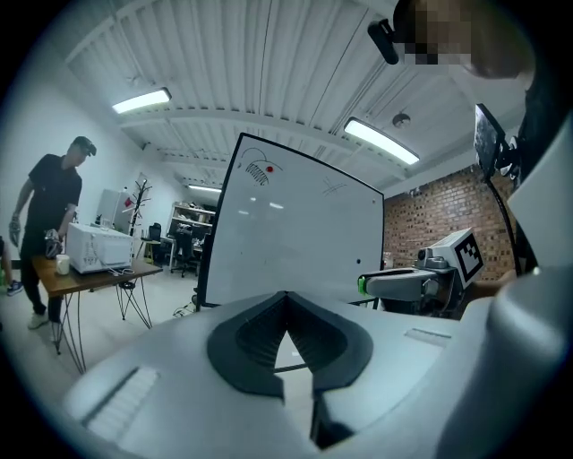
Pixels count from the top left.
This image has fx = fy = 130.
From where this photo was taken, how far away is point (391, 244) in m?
Roughly 2.24 m.
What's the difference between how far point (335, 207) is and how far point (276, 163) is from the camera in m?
Roughly 0.11 m.
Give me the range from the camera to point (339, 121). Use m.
Roughly 1.52 m.
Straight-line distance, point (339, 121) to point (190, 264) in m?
Roughly 4.51 m.
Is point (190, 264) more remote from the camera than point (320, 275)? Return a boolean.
True
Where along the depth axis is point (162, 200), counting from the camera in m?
Roughly 3.04 m.
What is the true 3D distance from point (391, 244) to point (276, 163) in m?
Roughly 2.69 m.
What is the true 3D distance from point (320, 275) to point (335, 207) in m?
Roughly 0.42 m.
